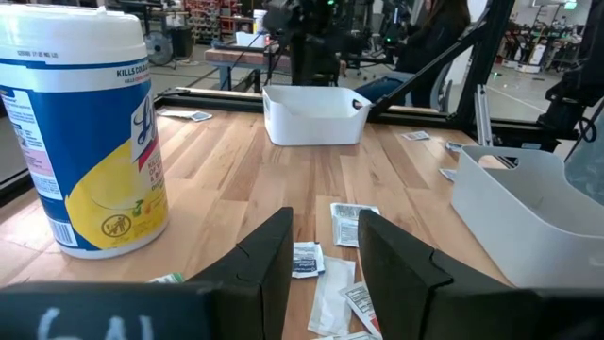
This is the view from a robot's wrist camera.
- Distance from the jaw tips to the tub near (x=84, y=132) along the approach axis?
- 13.6 cm.
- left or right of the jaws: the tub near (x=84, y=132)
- Left.
